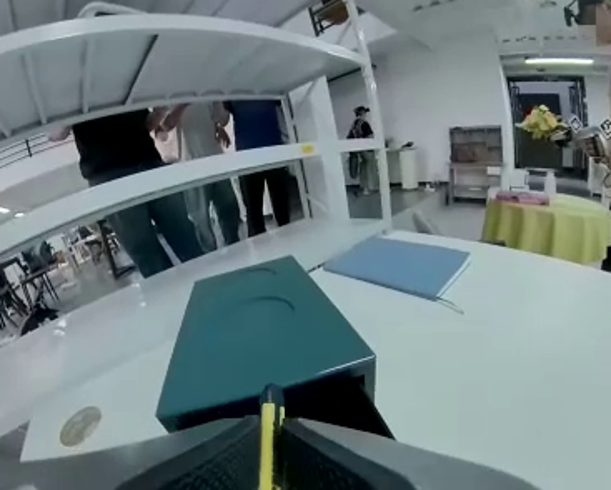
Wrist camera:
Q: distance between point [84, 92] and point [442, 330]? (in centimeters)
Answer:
roughly 118.0 cm
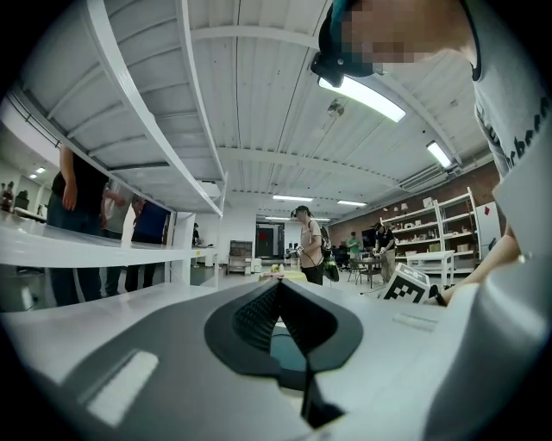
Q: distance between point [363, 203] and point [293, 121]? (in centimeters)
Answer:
roughly 357.8 cm
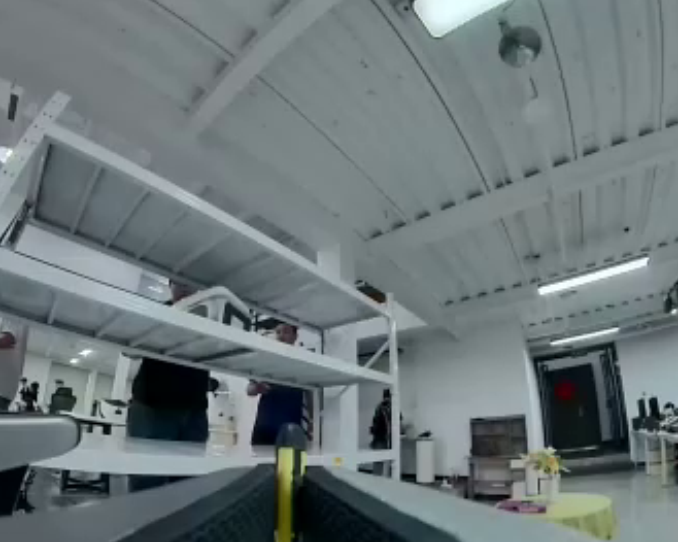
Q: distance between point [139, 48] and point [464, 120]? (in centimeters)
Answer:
roughly 192.0 cm
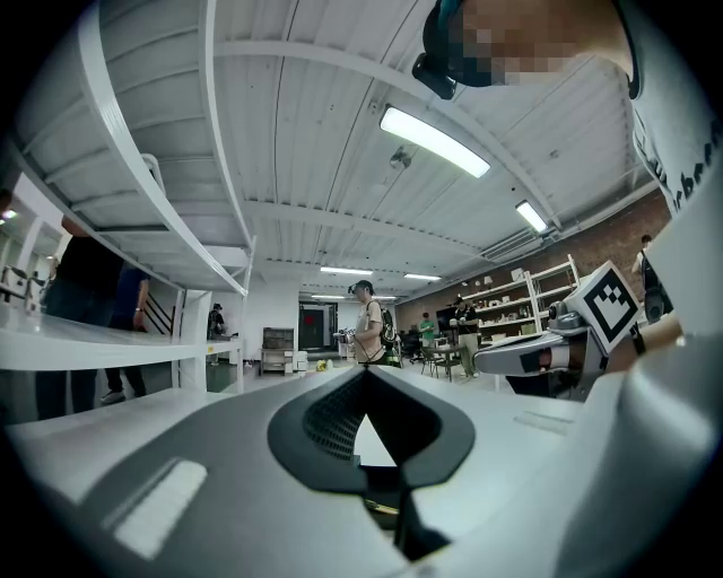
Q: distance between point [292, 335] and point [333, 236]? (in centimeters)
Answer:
roughly 293.7 cm
